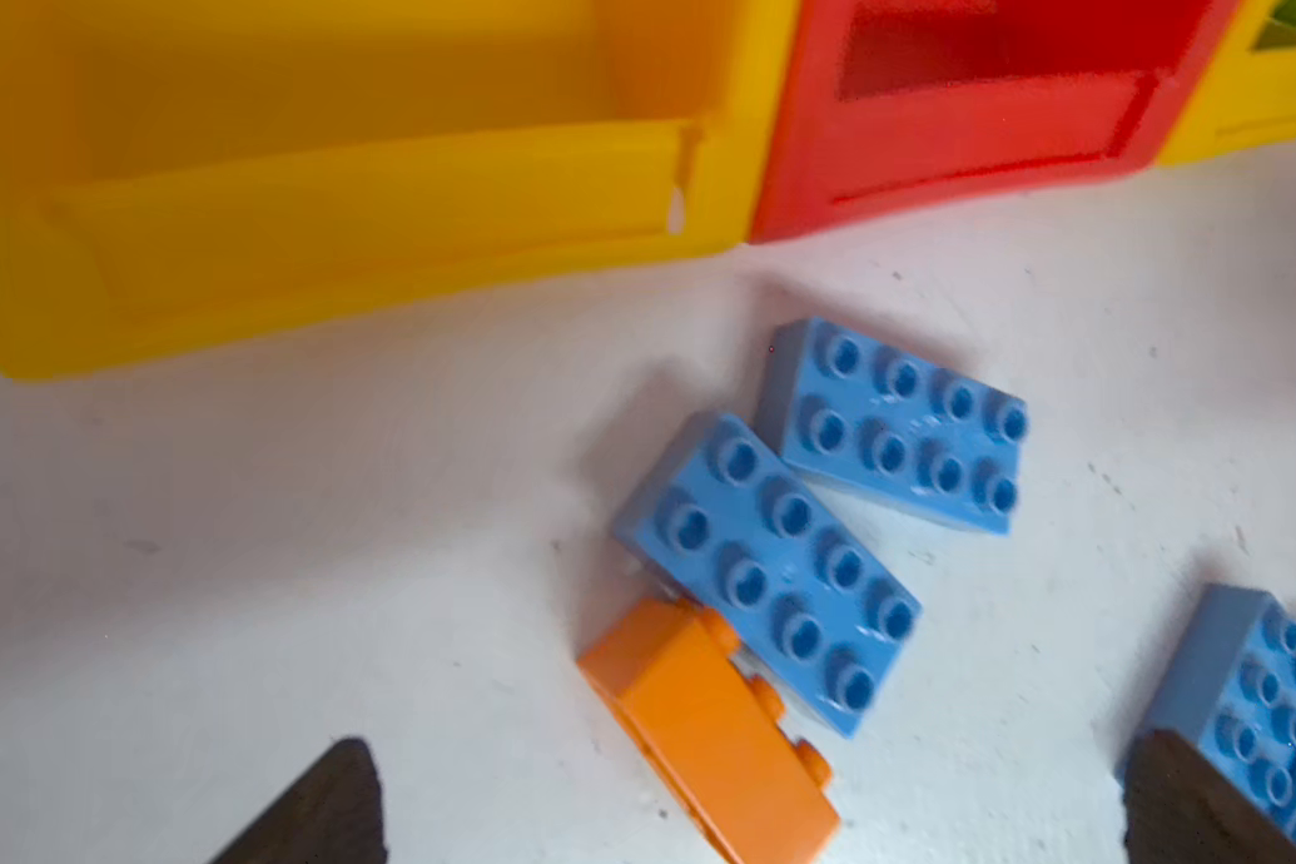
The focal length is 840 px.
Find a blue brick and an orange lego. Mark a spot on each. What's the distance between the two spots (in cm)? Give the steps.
Blue brick: at (721, 519), depth ≈ 17.0 cm
Orange lego: at (746, 779), depth ≈ 15.4 cm
Difference across the image ≈ 4.1 cm
Depth difference = 17.0 - 15.4 = 1.6 cm
Distance = sqrt(difference across the image^2 + depth difference^2) = sqrt(4.1^2 + 1.6^2) = 4.4 cm
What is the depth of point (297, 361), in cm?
16.0
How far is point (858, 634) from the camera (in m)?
0.18
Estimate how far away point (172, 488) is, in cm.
14.9
